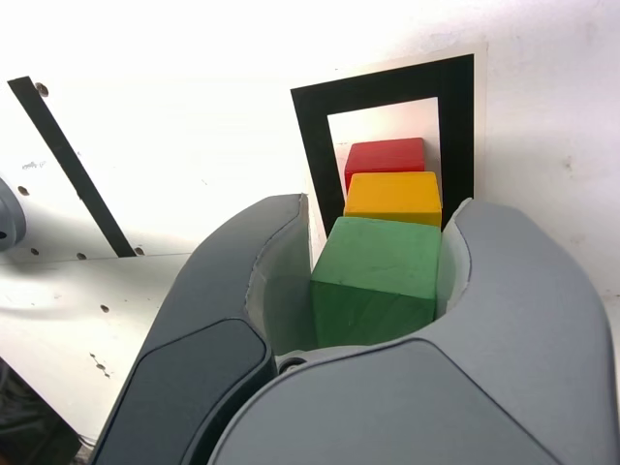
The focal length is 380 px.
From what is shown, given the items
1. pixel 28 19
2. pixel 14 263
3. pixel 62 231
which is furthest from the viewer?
pixel 14 263

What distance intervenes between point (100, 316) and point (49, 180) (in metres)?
0.16

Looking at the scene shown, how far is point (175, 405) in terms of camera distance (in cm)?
6.2

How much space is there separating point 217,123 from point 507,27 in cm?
16.5

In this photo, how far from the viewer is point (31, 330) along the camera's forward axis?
1.425ft

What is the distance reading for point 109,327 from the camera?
0.40 m

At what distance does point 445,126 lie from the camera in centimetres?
21.0

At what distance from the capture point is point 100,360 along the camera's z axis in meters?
0.44

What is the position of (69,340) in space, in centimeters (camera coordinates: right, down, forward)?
(-27.3, 12.3, 43.0)

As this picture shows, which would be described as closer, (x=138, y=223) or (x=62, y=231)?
(x=138, y=223)

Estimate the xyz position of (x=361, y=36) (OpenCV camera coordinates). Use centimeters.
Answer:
(2.8, -10.1, 19.3)

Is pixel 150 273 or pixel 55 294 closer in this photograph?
pixel 150 273

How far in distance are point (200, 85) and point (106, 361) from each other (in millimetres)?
364

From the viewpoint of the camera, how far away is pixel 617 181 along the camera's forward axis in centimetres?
20.7

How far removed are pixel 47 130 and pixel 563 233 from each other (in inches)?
13.88

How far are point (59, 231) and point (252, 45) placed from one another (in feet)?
0.80

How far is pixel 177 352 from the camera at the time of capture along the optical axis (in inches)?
2.76

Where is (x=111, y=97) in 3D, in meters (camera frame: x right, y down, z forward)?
(-0.126, -0.087, 0.242)

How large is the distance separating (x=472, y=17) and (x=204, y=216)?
0.21 metres

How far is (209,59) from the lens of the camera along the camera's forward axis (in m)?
0.21

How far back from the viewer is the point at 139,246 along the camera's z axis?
315 mm

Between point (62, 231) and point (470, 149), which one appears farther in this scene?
point (62, 231)

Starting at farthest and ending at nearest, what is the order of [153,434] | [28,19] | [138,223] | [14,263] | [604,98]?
[14,263] > [138,223] > [28,19] > [604,98] > [153,434]
